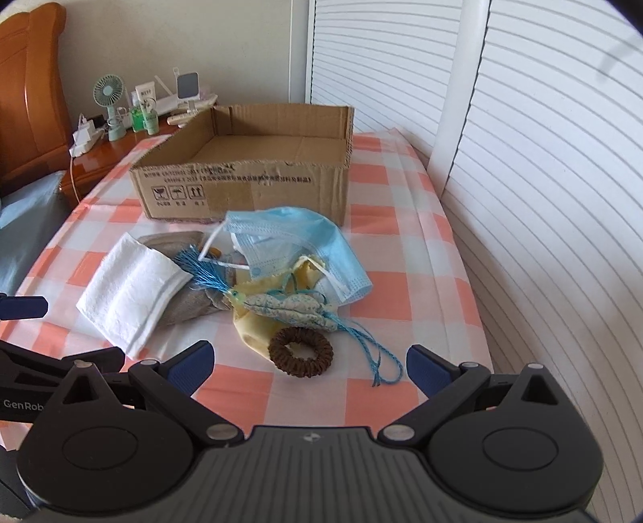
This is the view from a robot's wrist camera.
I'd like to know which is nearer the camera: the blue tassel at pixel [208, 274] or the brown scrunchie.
The brown scrunchie.
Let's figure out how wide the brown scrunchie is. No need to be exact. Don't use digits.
Five centimetres.
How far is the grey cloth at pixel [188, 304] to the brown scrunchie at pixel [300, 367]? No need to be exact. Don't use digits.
Eleven centimetres.
